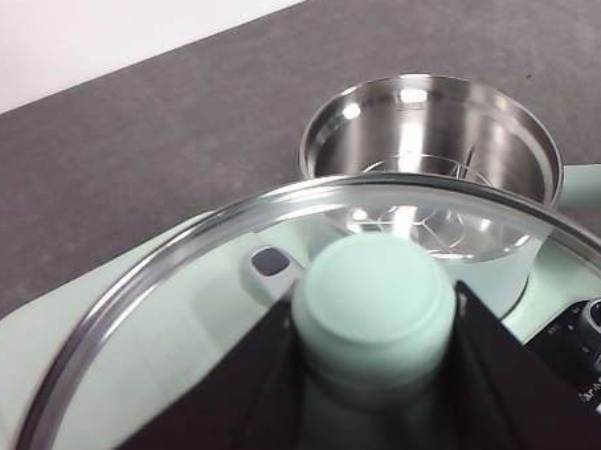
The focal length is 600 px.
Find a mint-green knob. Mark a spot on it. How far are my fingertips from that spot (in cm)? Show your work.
Where the fingertips would meet: at (380, 306), depth ~ 12.3 cm
Mint-green knob: at (375, 301), depth ~ 10.7 cm
Forward = object depth - fingertip depth = 10.7 - 12.3 = -1.6 cm
Right of the fingertips ~ -0.1 cm
Down from the fingertips ~ -0.5 cm
Straight-line distance = sqrt(forward**2 + right**2 + down**2) = sqrt((-1.6)**2 + (-0.1)**2 + (-0.5)**2) = 1.7 cm
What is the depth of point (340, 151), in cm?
38.4
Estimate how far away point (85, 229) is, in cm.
49.2
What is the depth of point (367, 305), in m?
0.107
